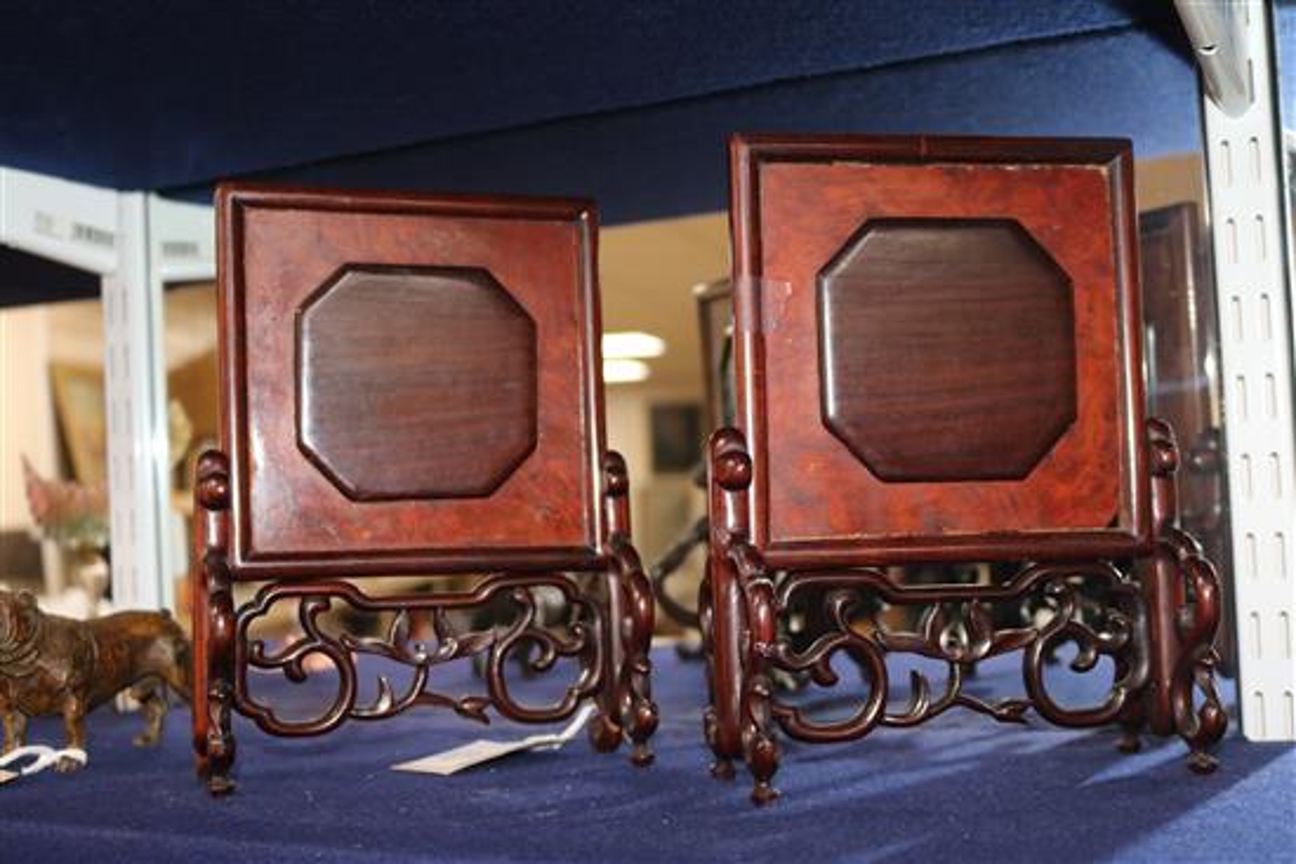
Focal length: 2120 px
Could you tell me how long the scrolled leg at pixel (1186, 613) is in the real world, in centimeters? roughly 14.2 centimeters
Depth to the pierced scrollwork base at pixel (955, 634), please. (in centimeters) roughly 89.5 centimeters
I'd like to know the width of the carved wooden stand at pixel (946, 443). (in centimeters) roughly 17.9 centimeters
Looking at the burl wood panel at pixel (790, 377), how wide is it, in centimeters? roughly 16.8 centimeters
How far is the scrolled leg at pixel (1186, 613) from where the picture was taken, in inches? roughly 33.4 inches
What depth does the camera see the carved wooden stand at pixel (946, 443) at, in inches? roughly 32.9 inches
